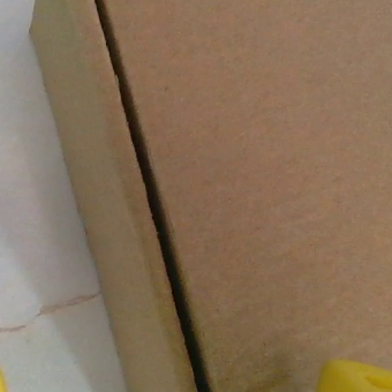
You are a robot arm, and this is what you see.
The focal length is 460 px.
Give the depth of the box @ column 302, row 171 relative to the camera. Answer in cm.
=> It's about 10.7 cm away.
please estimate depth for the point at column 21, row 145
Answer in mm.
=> Its depth is about 130 mm.
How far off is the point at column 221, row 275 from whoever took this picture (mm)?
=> Depth: 95 mm.
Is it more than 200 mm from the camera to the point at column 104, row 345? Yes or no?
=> no
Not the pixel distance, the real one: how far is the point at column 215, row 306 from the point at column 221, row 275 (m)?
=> Around 0.006 m.
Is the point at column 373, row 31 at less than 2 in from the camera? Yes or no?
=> no
